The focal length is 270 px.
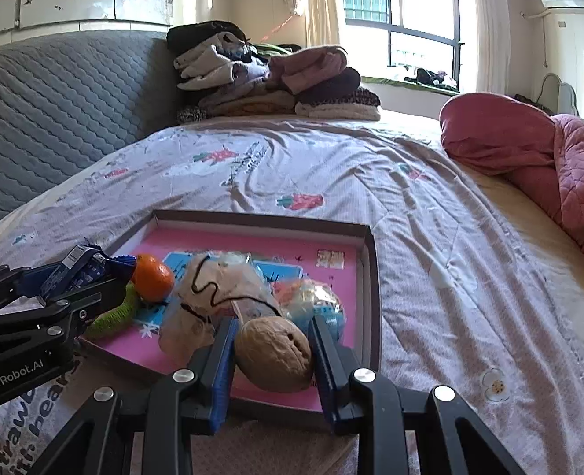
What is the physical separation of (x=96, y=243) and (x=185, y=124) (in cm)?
102.6

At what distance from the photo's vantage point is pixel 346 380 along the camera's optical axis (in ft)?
0.243

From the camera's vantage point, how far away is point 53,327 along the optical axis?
76 millimetres

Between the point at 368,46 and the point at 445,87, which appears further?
the point at 368,46

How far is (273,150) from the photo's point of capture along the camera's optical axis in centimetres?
61.9

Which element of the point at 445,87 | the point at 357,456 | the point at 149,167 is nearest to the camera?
the point at 357,456

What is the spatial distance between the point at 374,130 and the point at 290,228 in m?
0.702

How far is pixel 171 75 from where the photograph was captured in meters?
1.129

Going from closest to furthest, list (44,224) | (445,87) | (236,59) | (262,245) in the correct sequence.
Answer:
(262,245), (44,224), (236,59), (445,87)

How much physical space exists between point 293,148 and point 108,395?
641 millimetres

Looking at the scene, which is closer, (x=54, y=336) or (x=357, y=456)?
(x=54, y=336)

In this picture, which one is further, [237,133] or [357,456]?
[237,133]

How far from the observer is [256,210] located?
406mm

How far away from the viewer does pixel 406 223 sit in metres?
0.367

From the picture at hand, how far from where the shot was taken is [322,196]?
0.441 metres

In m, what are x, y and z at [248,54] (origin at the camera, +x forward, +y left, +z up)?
(1.221, 0.219, 1.004)

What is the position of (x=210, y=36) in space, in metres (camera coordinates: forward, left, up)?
(1.079, 0.402, 1.064)

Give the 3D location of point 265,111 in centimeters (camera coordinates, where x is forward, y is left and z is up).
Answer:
(117.1, 11.8, 59.5)

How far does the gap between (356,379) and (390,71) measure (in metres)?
3.199

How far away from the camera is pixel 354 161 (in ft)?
1.845

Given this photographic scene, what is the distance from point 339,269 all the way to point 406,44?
139.08 inches

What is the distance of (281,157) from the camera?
58.7 centimetres

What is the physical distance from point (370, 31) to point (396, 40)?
0.331 meters
